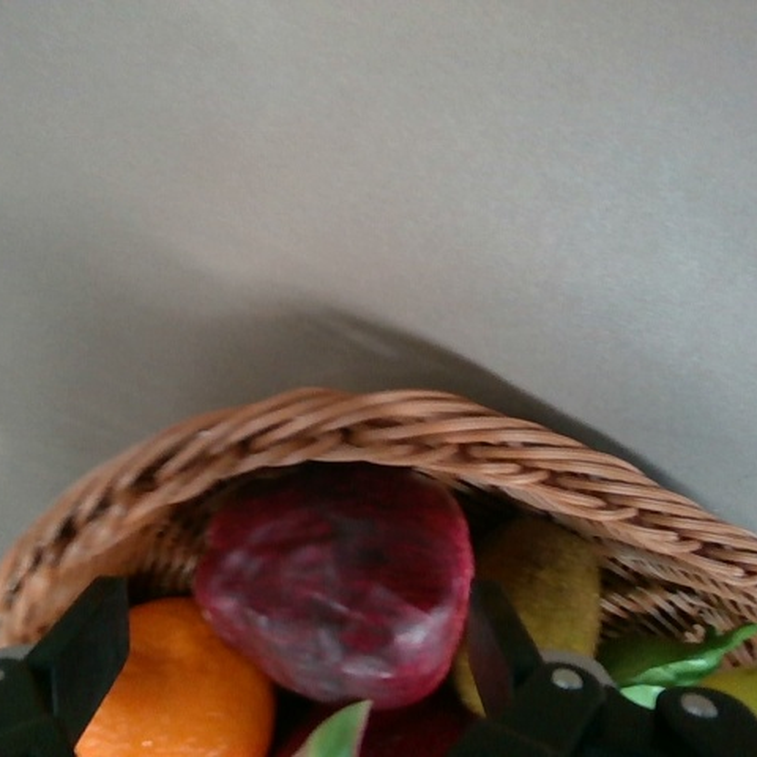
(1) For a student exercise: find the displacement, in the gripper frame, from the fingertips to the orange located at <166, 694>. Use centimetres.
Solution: 4.2 to the left, 3.5 down and 2.0 forward
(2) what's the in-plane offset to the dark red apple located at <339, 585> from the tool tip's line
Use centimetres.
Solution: 1.1 to the right and 1.0 up
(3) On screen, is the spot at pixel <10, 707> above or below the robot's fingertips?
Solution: below
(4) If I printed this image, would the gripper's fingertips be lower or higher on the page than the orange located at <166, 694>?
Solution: higher
